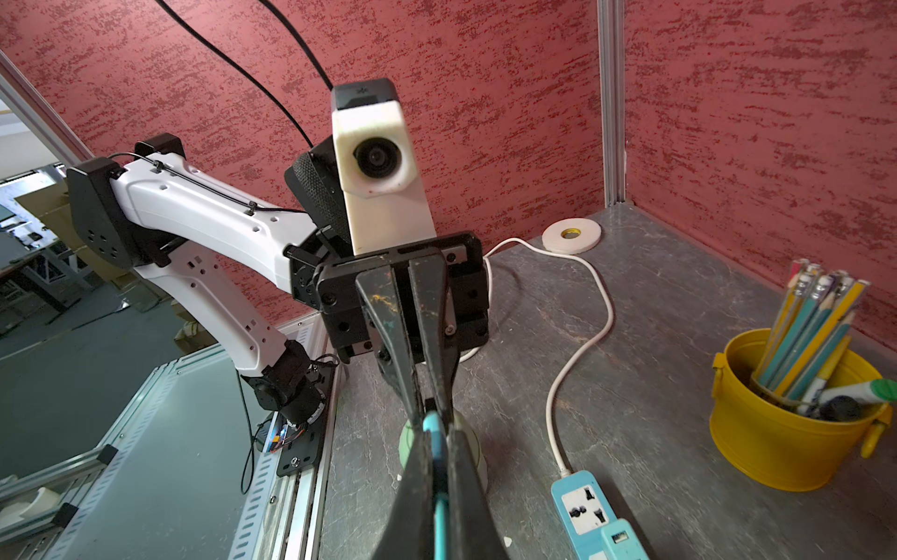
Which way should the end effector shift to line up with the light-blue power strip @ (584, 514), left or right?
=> right
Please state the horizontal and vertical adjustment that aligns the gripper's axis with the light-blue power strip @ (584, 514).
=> right by 0.140 m; down by 0.254 m
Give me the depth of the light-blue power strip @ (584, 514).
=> approximately 0.315 m
